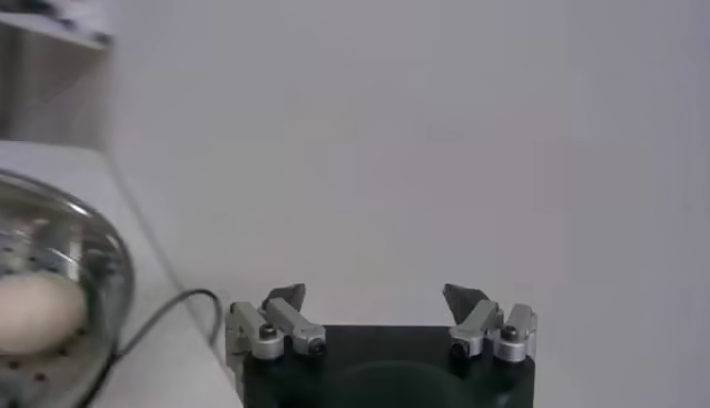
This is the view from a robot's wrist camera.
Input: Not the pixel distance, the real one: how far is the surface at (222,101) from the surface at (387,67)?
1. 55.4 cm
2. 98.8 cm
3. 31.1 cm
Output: 3
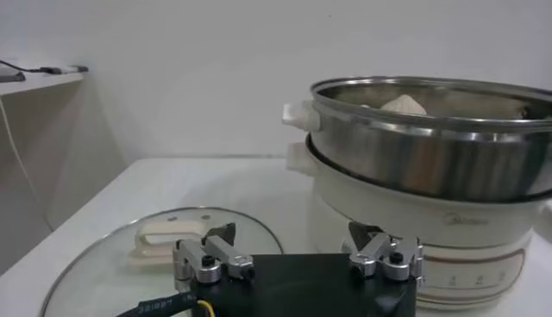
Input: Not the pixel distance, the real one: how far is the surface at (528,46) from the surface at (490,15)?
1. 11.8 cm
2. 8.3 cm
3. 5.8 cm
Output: 1
